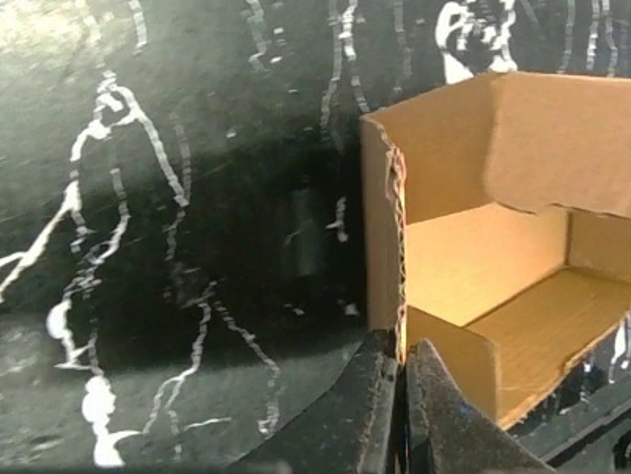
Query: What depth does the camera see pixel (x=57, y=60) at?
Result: 182 millimeters
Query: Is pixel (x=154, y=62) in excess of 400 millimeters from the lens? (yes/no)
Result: no
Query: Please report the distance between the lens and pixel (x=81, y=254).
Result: 191 millimeters
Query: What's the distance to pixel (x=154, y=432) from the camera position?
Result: 210 millimeters
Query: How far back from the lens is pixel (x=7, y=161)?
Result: 177 millimeters
